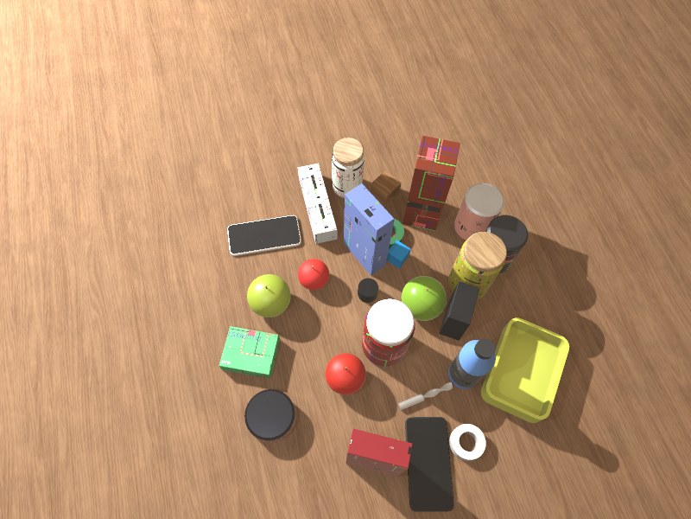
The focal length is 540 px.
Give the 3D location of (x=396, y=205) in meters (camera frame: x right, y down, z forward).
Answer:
(0.108, -0.113, 1.140)

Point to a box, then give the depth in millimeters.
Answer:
(250,352), 969 millimeters

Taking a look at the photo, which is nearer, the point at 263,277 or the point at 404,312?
the point at 404,312

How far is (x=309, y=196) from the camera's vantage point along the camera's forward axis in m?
1.099

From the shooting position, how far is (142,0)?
139.3 centimetres

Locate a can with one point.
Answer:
(270,415)

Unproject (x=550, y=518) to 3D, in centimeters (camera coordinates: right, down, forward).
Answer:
(33.5, 42.2, 88.8)

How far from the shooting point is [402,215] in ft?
3.706

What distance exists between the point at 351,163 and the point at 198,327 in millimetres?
421

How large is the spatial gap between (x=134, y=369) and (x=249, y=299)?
0.242 metres

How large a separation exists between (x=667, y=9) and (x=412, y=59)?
692 mm

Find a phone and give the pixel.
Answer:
[263,235]

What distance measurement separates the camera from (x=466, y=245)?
93.7 centimetres

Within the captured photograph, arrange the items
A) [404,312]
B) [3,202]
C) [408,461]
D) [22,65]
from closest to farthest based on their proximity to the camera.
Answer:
[408,461], [404,312], [3,202], [22,65]

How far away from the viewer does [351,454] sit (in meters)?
0.776

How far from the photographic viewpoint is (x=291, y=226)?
110.6 centimetres

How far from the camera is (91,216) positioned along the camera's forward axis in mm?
1119

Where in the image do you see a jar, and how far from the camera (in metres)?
[478,262], 0.923 metres

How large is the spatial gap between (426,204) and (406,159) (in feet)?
0.637

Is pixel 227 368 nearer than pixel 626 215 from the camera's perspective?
Yes

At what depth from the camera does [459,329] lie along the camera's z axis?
38.02 inches
